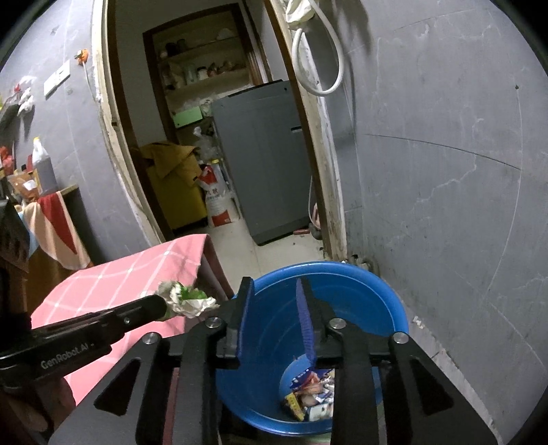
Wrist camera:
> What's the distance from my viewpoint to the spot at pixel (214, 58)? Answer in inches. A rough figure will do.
55 in.
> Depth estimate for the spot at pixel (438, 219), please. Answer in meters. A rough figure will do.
0.40 m.
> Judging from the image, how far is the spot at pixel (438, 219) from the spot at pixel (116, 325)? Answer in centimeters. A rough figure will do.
60 cm.
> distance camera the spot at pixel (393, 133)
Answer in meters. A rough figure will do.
0.47 m.
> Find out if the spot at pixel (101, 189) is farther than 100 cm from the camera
No.
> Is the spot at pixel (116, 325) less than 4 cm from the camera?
No.
